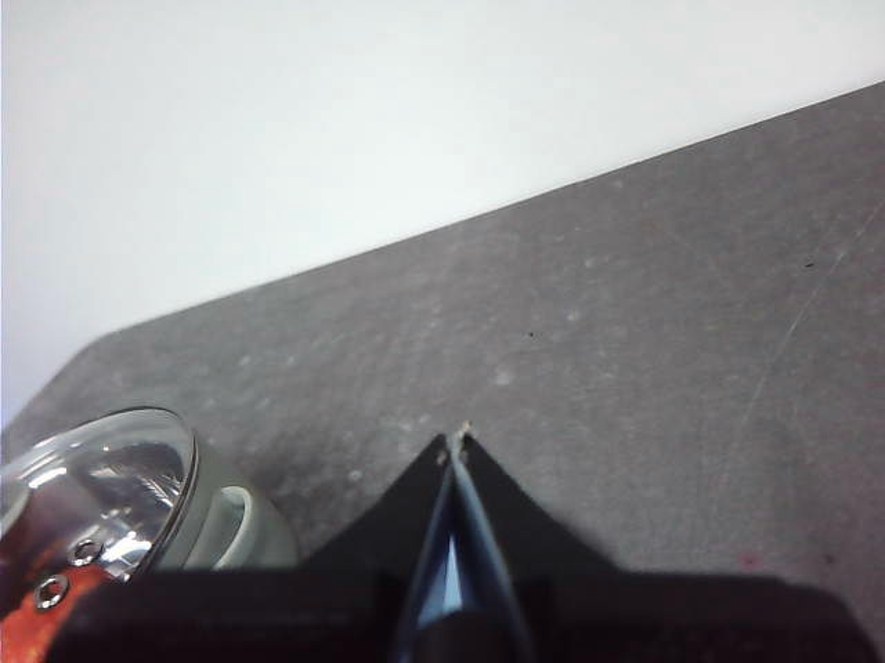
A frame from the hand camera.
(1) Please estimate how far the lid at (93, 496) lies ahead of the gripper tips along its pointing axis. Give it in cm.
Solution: 25.5
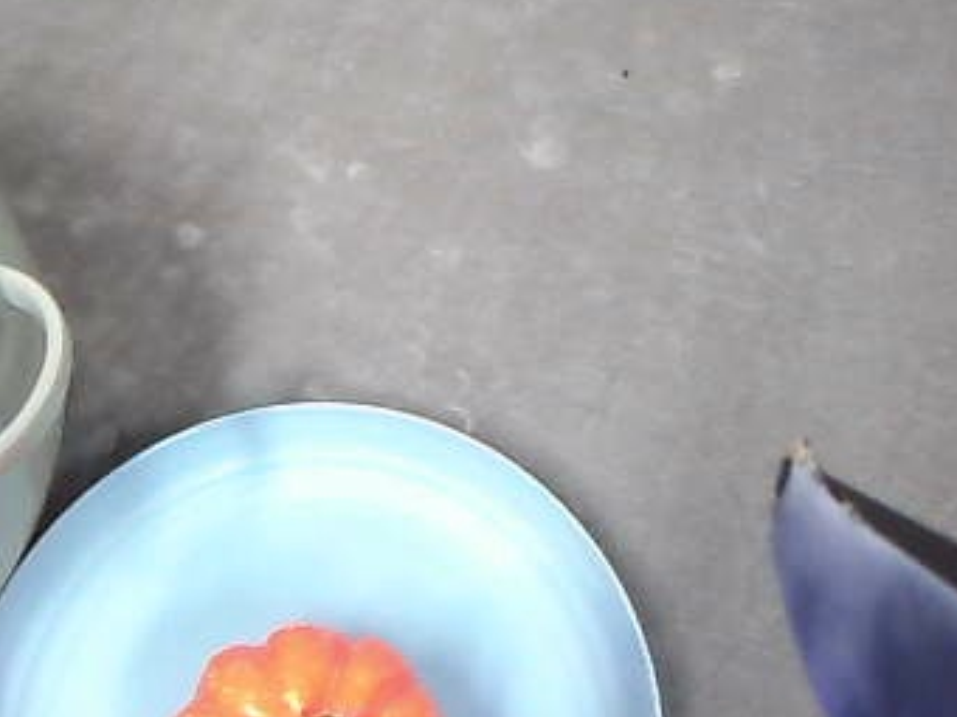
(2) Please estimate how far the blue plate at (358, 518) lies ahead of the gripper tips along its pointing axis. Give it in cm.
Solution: 23.6
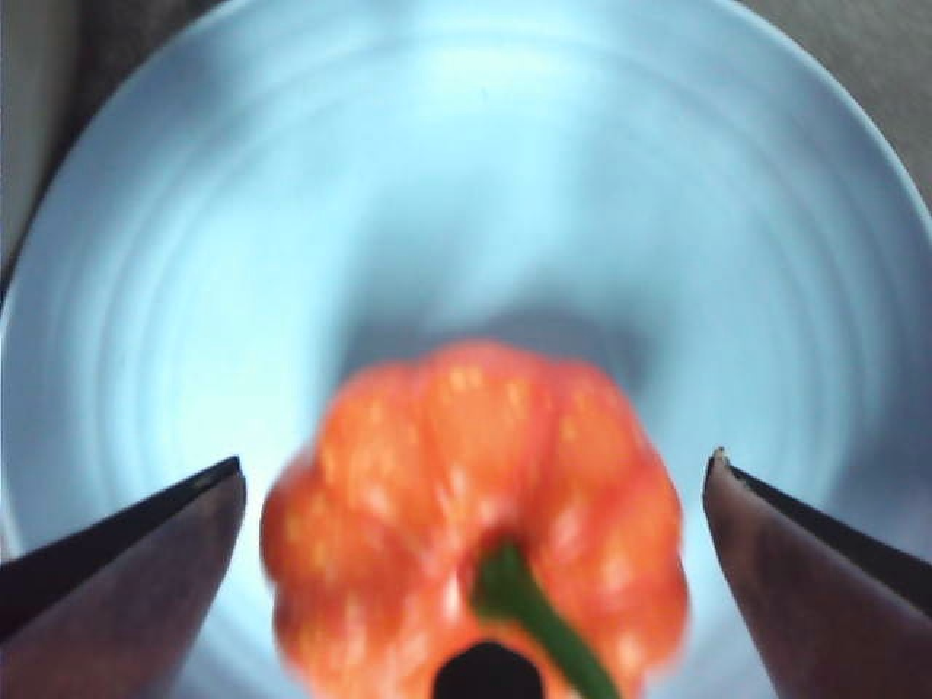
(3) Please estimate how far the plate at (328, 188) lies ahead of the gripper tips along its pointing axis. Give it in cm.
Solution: 4.5
